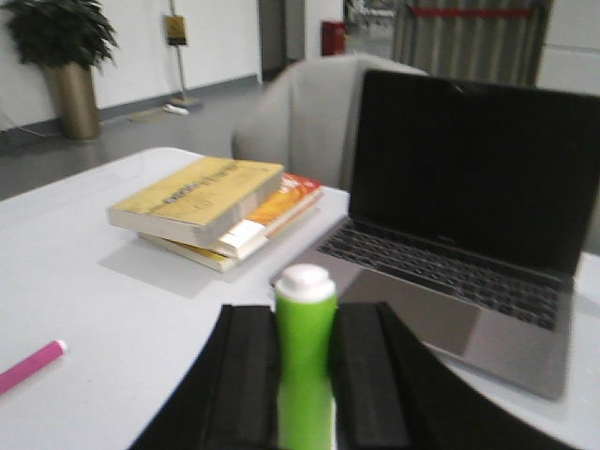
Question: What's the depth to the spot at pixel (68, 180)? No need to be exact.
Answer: 81 cm.

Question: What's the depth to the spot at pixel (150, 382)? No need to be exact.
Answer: 41 cm.

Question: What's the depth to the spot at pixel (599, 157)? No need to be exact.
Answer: 52 cm.

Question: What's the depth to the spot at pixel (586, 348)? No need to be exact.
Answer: 46 cm.

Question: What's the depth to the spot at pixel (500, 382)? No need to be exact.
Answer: 42 cm.

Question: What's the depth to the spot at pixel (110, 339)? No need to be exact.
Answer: 46 cm.

